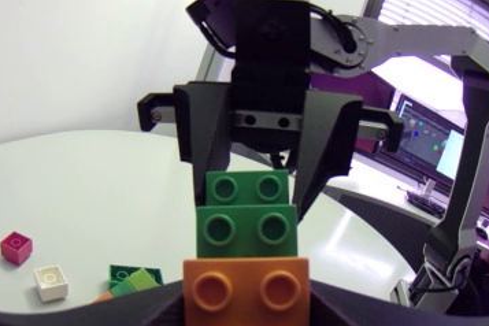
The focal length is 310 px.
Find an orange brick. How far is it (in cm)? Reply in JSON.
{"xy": [248, 312], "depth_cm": 8.0}
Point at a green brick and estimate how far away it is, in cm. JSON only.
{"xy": [249, 211], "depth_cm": 9.3}
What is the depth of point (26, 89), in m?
0.567
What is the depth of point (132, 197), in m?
0.544
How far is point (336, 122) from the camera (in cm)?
14.5
